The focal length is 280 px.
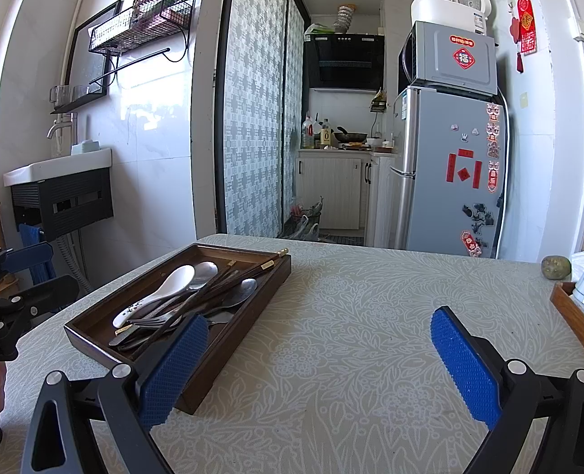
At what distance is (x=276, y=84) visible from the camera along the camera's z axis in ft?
5.184

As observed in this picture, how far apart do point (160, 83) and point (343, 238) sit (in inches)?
72.40

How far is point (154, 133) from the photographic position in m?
0.768

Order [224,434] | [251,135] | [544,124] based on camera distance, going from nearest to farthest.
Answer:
[224,434]
[544,124]
[251,135]

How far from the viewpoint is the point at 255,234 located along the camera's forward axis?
1.516 meters

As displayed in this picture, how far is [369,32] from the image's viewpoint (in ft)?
6.723

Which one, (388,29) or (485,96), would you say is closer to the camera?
(485,96)

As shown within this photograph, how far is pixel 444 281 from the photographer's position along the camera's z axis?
1.220 feet

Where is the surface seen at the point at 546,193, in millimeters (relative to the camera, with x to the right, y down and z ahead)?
(764, -128, 565)

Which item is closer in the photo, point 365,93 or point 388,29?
point 388,29

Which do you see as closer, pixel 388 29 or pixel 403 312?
pixel 403 312

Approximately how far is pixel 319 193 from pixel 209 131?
1.513 m

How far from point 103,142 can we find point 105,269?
1.790ft

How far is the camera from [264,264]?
1.232 ft

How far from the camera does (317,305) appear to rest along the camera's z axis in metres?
0.335

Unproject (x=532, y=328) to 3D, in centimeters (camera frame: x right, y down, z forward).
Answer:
(29.1, 11.7, 23.0)

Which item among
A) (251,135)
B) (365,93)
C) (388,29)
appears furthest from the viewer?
(365,93)

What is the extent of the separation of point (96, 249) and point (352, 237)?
187.8 centimetres

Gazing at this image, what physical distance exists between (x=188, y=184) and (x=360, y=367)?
2.409ft

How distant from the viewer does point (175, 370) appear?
0.076 metres

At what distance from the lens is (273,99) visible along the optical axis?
1.569 metres

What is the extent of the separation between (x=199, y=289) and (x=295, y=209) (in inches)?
69.15

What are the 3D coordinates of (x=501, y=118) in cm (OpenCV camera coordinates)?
(72.4, -41.8, 69.7)
